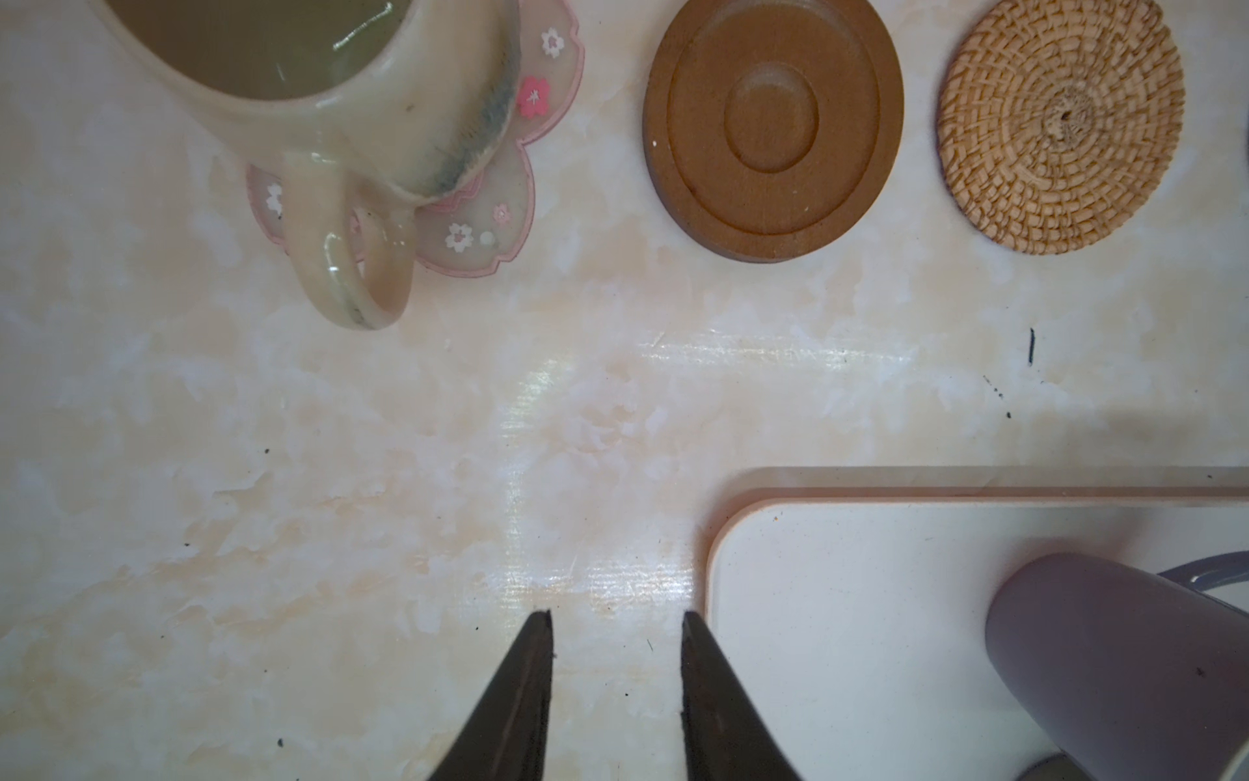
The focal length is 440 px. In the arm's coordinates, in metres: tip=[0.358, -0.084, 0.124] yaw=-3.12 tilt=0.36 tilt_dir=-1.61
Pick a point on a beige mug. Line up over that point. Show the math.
Beige mug: pixel (362, 95)
Where the gripper would land: (605, 469)
Gap right in the image ≈ -0.058 m
Gap up in the image ≈ 0.113 m
Image right, in the arm's axes = (cos(yaw), sin(yaw)) = (cos(-3.12), sin(-3.12)) = (-1.000, -0.022)
Image up, in the arm's axes = (-sin(yaw), cos(yaw)) = (0.022, -1.000)
Move = gap right · image right + gap up · image up = -0.058 · (-1.000, -0.022) + 0.113 · (0.022, -1.000) = (0.060, -0.112) m
New position = tip + move = (0.358, -0.084) + (0.060, -0.112) = (0.418, -0.196) m
Length of the move = √(0.060² + (-0.112)²) = 0.127 m
Lined up before the move (within 0.02 m)? 0.127 ≥ 0.02, so no
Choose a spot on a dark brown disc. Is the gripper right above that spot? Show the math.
Dark brown disc: pixel (774, 93)
Where the gripper would land: (605, 469)
Gap right in the image ≈ 0.073 m
Gap up in the image ≈ 0.154 m
Image right, in the arm's axes = (cos(yaw), sin(yaw)) = (cos(-3.12), sin(-3.12)) = (-1.000, -0.022)
Image up, in the arm's axes = (-sin(yaw), cos(yaw)) = (0.022, -1.000)
Move = gap right · image right + gap up · image up = 0.073 · (-1.000, -0.022) + 0.154 · (0.022, -1.000) = (-0.070, -0.156) m
New position = tip + move = (0.358, -0.084) + (-0.070, -0.156) = (0.288, -0.240) m
Length of the move = √((-0.070)² + (-0.156)²) = 0.171 m
Lined up (within 0.02 m)? 0.171 ≥ 0.02, so no
